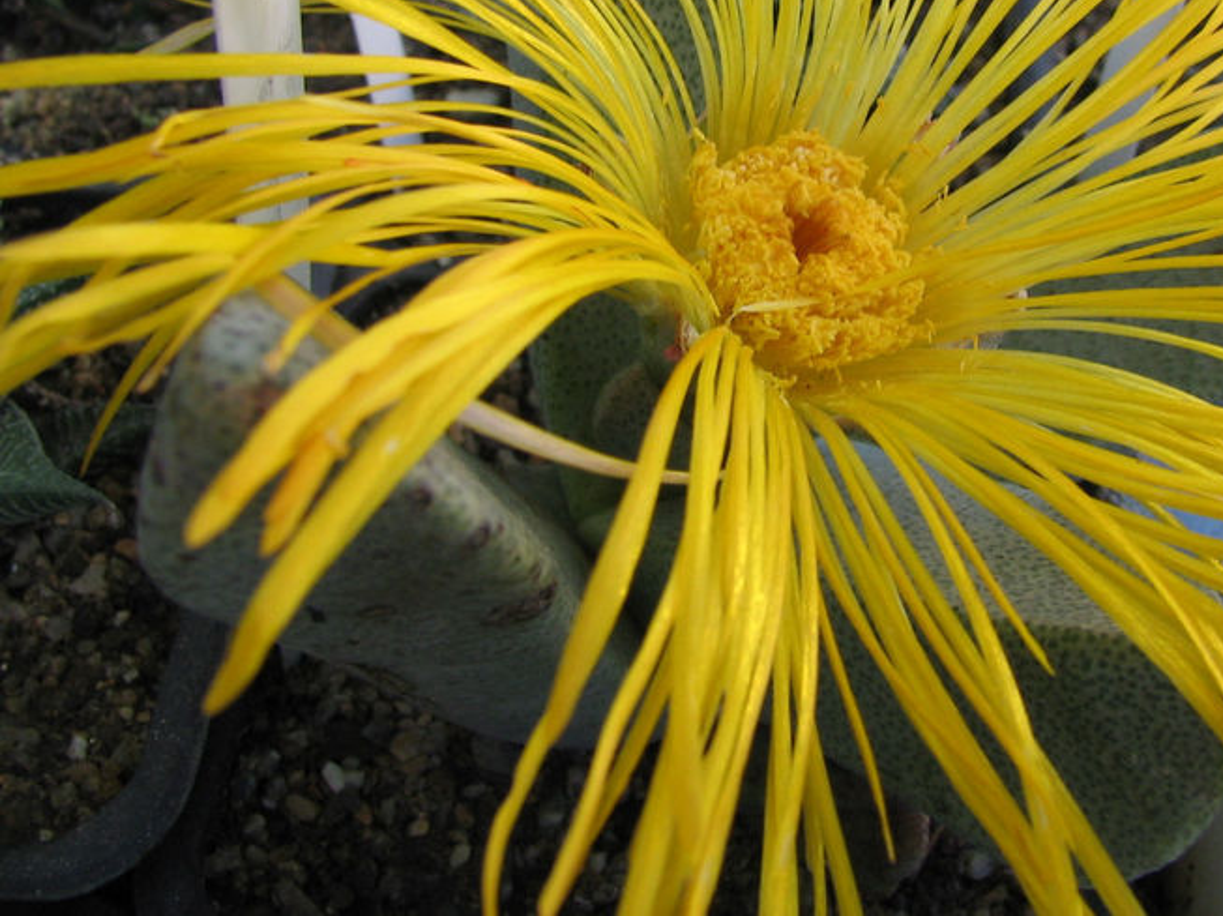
Between the white plant marker stake at (259, 17) and the green speckled leaf at (405, 566), which is nearer the lens? Reply in plain English.
The green speckled leaf is in front.
How far is it from the green speckled leaf at (405, 566) over to the white plant marker stake at (259, 17)? Give it in centimetres. Reply in plain English.
My estimate is 4.2 centimetres.
